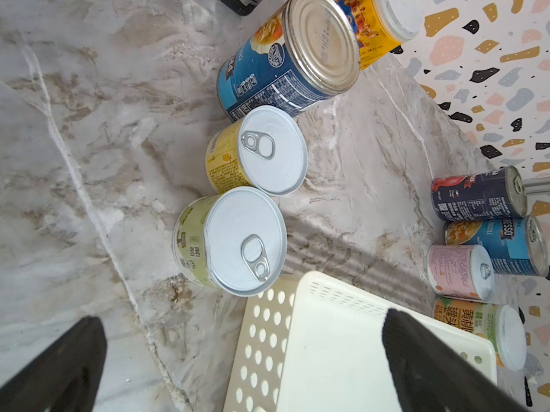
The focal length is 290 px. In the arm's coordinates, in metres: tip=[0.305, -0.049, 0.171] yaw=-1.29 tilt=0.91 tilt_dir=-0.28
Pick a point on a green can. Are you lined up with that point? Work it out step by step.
Green can: pixel (230, 240)
Spot straight below the gripper: (126, 284)
Offset right in the picture ~ 0.054 m
Offset up in the picture ~ 0.030 m
Picture right, in the arm's axes = (cos(yaw), sin(yaw)) = (cos(-1.29), sin(-1.29)) = (0.277, -0.961)
Picture up, in the arm's axes = (-sin(yaw), cos(yaw)) = (0.961, 0.277)
Move = offset right * picture right + offset up * picture up = 0.054 * (0.277, -0.961) + 0.030 * (0.961, 0.277) = (0.044, -0.044) m
New position = tip + move = (0.305, -0.049) + (0.044, -0.044) = (0.349, -0.093) m
Length of the move = sqrt(0.044**2 + (-0.044)**2) = 0.062 m
Lined up (within 0.02 m)? 0.062 >= 0.02, so no
